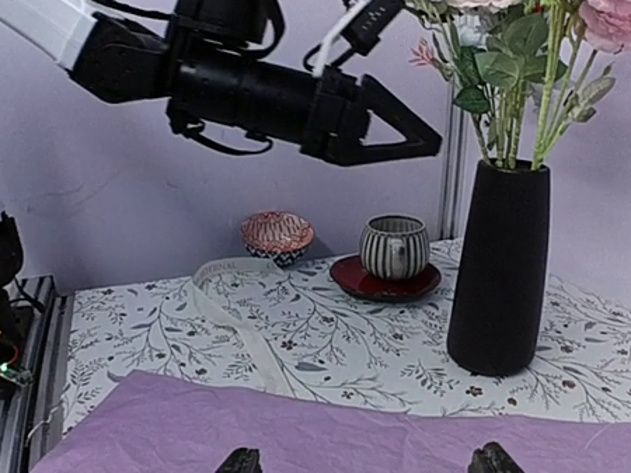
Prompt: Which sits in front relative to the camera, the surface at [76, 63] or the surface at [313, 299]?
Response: The surface at [76, 63]

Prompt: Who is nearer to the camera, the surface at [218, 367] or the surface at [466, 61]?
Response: The surface at [466, 61]

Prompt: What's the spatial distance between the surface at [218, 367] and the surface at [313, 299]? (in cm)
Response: 19.2 cm

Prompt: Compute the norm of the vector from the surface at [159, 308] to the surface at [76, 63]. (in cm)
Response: 35.3 cm

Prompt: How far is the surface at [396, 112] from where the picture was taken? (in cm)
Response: 33.2 cm

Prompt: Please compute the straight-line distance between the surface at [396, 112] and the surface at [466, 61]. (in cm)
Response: 13.6 cm

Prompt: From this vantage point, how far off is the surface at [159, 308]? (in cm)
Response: 59.8 cm

